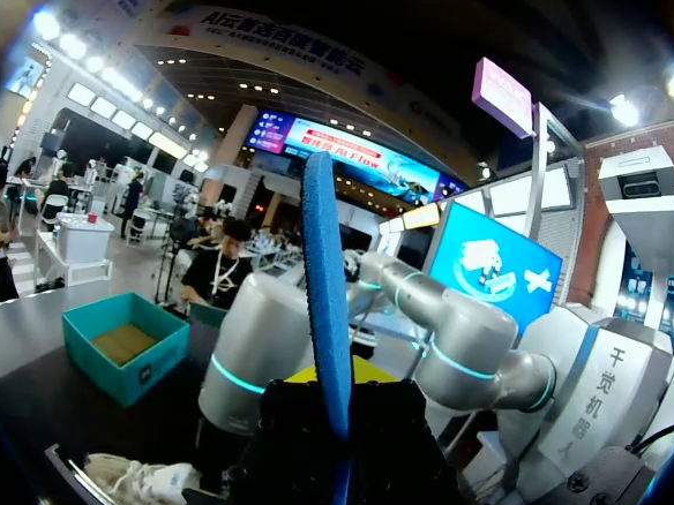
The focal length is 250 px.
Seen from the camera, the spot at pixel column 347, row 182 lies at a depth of 6743 millimeters.
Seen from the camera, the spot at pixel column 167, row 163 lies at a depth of 5208 millimeters.
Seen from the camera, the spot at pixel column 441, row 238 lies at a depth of 1432 millimeters.
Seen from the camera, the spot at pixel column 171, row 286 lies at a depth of 2839 millimeters.
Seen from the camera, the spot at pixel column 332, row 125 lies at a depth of 6139 millimeters.
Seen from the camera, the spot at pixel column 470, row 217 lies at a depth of 1395 millimeters.
